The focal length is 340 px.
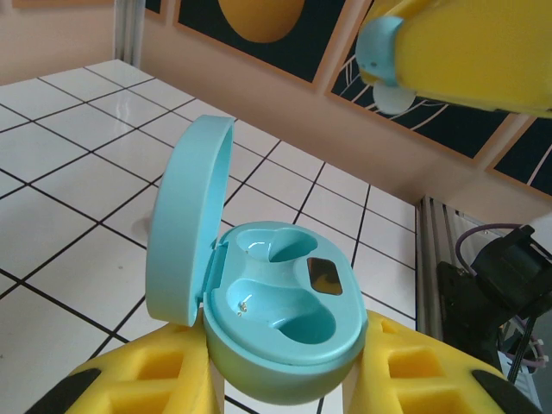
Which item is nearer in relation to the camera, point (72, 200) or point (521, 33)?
point (521, 33)

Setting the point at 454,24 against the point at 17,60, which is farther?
the point at 17,60

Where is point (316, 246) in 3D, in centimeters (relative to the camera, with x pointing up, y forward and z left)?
(-1.1, 10.1, -1.3)

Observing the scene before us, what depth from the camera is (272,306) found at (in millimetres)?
82

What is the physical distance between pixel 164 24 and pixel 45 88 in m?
0.29

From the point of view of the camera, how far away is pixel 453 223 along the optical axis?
0.68 meters

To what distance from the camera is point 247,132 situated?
67.4cm

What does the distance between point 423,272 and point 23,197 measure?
0.55 m

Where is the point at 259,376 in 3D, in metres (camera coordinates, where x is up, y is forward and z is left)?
(-0.034, 0.070, 0.003)

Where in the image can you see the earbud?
(384,60)

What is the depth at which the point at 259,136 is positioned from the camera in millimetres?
677

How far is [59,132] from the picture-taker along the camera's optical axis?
0.49 metres

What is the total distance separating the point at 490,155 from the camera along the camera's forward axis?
0.65 meters

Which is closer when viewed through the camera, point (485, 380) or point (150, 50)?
point (485, 380)

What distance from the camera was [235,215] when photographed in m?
0.48

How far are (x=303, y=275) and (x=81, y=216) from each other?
381mm

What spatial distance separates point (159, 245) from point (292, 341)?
0.03 m

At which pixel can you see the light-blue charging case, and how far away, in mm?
(285,302), 82 mm

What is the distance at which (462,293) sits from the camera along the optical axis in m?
0.45
